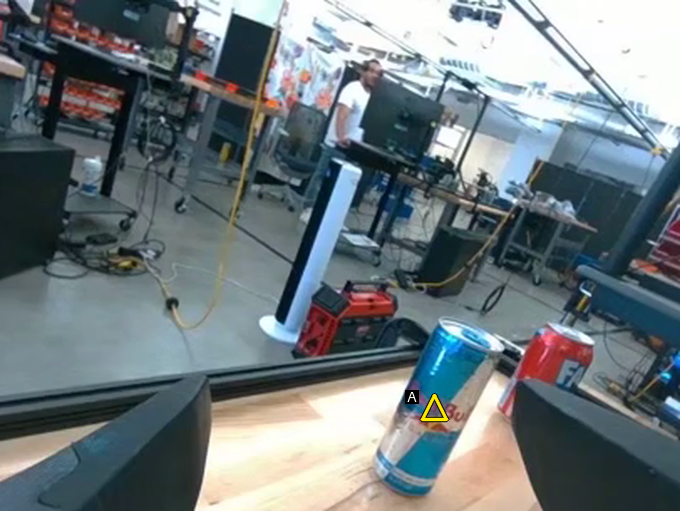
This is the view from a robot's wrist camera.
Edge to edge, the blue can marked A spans 50 mm.
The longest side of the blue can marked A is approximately 137 mm.
